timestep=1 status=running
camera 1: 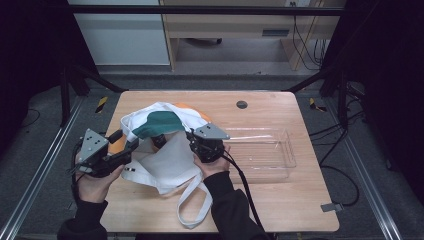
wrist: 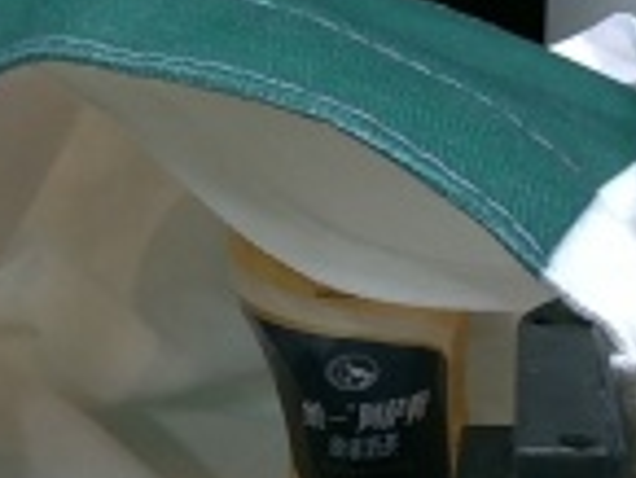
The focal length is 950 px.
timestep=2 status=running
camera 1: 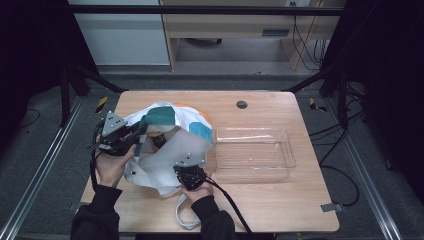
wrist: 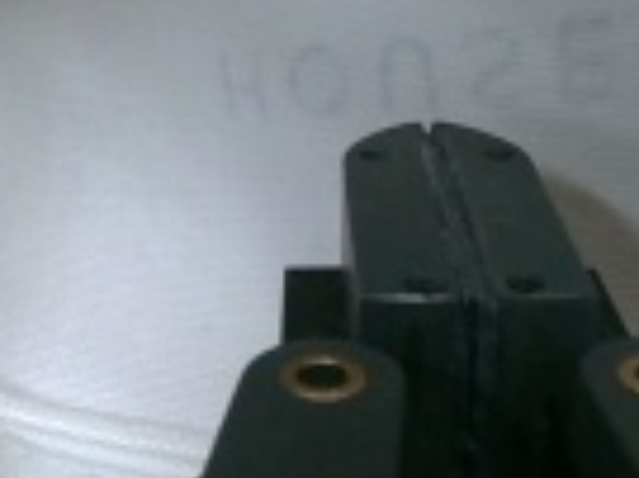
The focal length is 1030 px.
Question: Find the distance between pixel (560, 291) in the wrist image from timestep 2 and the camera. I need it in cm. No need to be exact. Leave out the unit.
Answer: 8

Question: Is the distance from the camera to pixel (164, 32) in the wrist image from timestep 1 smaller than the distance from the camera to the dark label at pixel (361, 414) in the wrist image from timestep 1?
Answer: Yes.

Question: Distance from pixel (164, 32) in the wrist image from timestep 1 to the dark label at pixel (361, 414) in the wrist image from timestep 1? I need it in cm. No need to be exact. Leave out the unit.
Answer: 13

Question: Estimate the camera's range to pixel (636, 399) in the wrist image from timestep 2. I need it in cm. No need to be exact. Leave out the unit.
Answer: 7

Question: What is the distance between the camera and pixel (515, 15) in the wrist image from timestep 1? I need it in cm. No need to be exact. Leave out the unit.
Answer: 141

